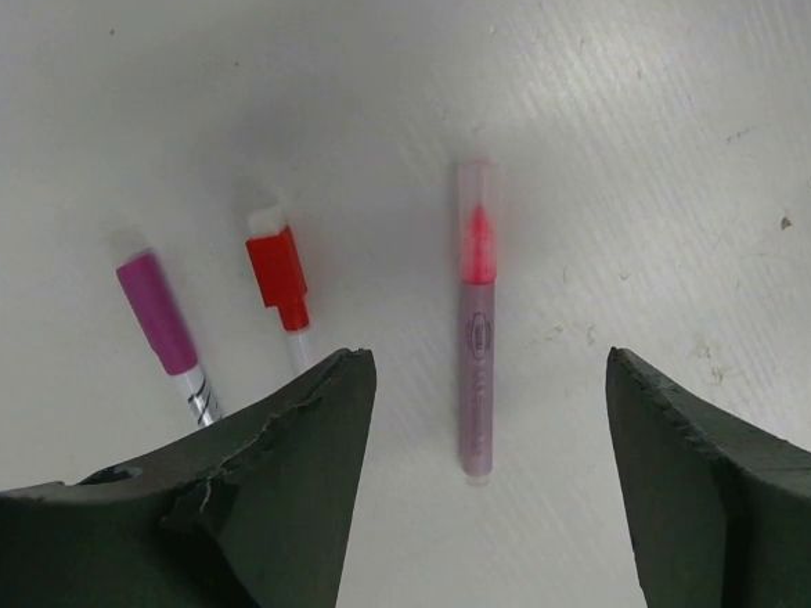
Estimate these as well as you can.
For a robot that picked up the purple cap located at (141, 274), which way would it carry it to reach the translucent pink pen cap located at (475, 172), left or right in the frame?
right
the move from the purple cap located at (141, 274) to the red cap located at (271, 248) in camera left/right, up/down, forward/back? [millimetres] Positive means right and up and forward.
[44, 8, -4]
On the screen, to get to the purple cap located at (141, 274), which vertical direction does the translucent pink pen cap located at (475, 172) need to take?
down
